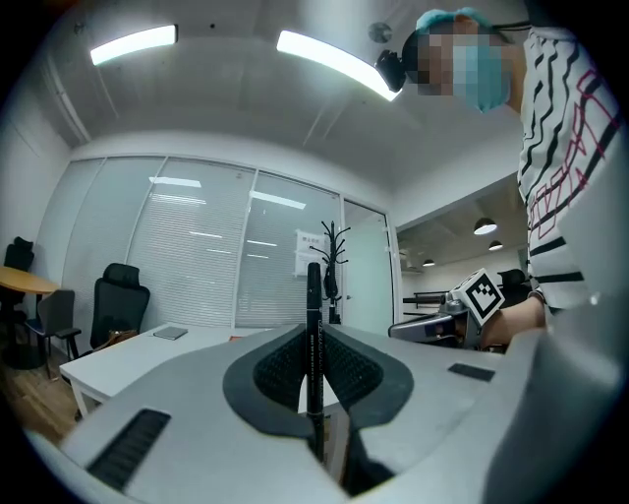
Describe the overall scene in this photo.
A wide fisheye view shows an office with white tables, dark chairs and glass partitions with blinds, with a gripper in the foreground. On the right, a person in a face mask and a striped top has an arm next to a device carrying a black-and-white marker. Bright strip lights hang from the ceiling.
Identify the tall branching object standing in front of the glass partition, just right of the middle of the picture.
It is a coat stand.
is the spot at (239, 198) closer than 0.7 m to the camera
No.
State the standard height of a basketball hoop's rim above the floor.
10 feet (about 3.05 metres)
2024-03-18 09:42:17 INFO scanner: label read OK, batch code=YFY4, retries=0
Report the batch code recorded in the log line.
The batch code is YFY4.
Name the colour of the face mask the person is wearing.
The face mask is light blue.
does the camera sit more than 0.7 m from the spot at (268, 162)
Yes.
What's the camera's distance to the spot at (267, 137)? Roughly is fine. Tell me briefly.
Close to 1.7 m.
Estimate depth: the slim black pen near (314, 325). Roughly is fine. Tell me briefly.
Somewhere near 0.1 m.
